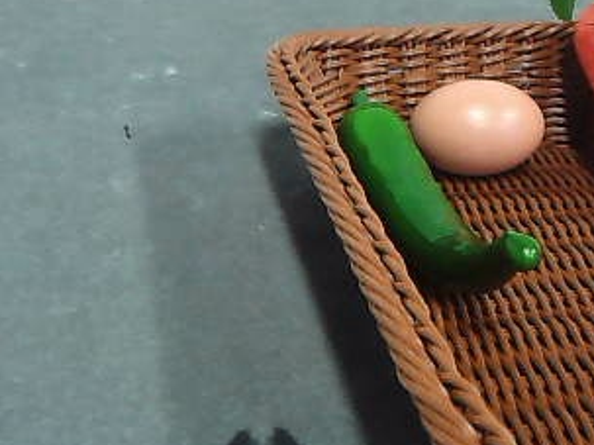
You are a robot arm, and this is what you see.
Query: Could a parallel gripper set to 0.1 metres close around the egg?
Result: yep
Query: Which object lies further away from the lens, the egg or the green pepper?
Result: the egg
